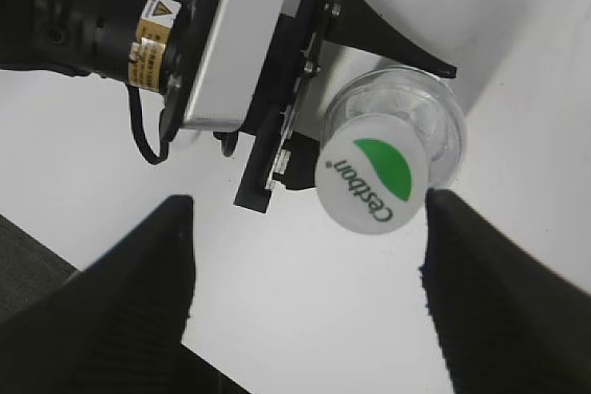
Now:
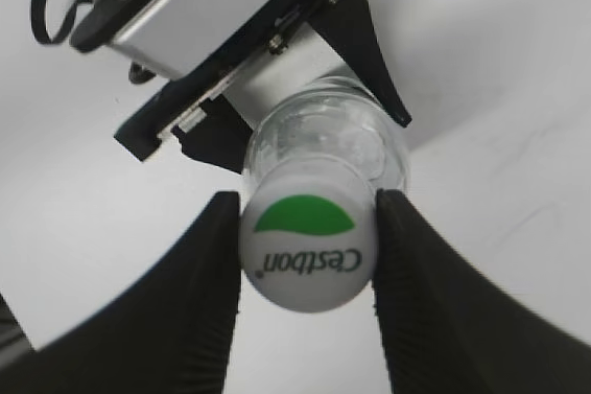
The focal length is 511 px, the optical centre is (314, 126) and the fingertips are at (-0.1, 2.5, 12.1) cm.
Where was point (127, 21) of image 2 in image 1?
[187, 102]
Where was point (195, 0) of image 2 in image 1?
[223, 63]
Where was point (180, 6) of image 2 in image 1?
[215, 73]
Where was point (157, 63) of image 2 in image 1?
[221, 121]
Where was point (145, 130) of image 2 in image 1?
[253, 186]
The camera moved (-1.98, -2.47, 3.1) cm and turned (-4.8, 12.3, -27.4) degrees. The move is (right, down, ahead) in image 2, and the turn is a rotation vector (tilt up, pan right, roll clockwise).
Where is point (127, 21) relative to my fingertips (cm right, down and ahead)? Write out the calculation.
In image 1: (187, 102)
Lens distortion: small
Corrected for the turn = (187, 102) rotated by (4.8, -12.3, 27.4) degrees = (103, -32)
Disparity in y = -32 - 21 = -53 px
Pixels from centre = -32 - 126 = -158 px
Depth = (focal length · move down - pixels from centre · move ahead) / disparity = (511 · (-2.47) - (-158) · 3.1) / (-53) = (-1262.17 - (-489.8)) / (-53) = -772.37 / (-53) = 14.6 cm
Right of the camera = (x - centre x) · depth / focal length = (127 - 314) · 14.6 / 511 = -5.3 cm
Down from the camera = (y - centre y) · depth / focal length = (21 - 126) · 14.6 / 511 = -3.0 cm
From the fingertips = (right, down, depth) - fingertips = (-5.3, -3.0, 14.6) - (-0.1, 2.5, 12.1) = (-5.2, -5.5, 2.5) cm
Between the fingers? no
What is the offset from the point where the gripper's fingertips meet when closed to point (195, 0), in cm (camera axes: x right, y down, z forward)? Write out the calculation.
In image 1: (223, 63)
Lens distortion: small
Corrected for the turn = (223, 63) rotated by (4.8, -12.3, 27.4) degrees = (159, -49)
Disparity in y = -49 - 0 = -49 px
Pixels from centre = -49 - 126 = -175 px
Depth = (focal length · move down - pixels from centre · move ahead) / disparity = (511 · (-2.47) - (-175) · 3.1) / (-49) = (-1262.17 - (-542.5)) / (-49) = -719.67 / (-49) = 14.7 cm
Right of the camera = (x - centre x) · depth / focal length = (195 - 314) · 14.7 / 511 = -3.4 cm
Down from the camera = (y - centre y) · depth / focal length = (0 - 126) · 14.7 / 511 = -3.6 cm
From the fingertips = (right, down, depth) - fingertips = (-3.4, -3.6, 14.7) - (-0.1, 2.5, 12.1) = (-3.3, -6.1, 2.6) cm
Between the fingers? no
